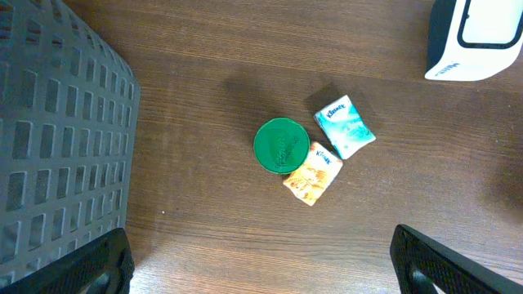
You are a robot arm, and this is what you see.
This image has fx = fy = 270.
How wide do my fingers need to spread to hold the teal packet in m? Roughly is fine. Return JSON.
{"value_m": 0.05}

Who's farther from the camera here, the green lid or the grey basket? Return JSON.
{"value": "green lid"}

Depth of the teal packet from the viewer in m? Roughly is fine. Return JSON.
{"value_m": 0.36}

What is the length of the teal packet at its widest or tallest, whichever is longer in m? Roughly is fine. Return JSON.
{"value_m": 0.07}

I'm curious how wide the green lid is. Give it in m. Roughly is fine. Return JSON.
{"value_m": 0.06}

